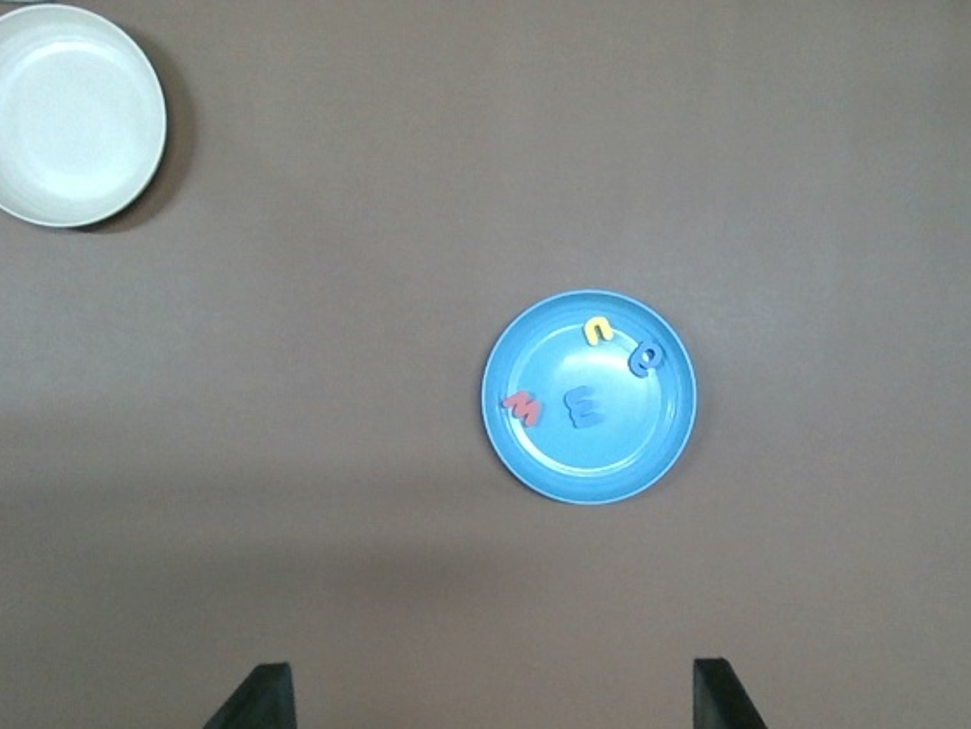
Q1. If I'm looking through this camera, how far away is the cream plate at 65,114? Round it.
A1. 63 cm

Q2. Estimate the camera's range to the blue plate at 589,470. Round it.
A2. 65 cm

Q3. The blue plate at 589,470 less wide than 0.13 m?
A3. no

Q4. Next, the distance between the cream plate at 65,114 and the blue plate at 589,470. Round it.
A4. 60 cm

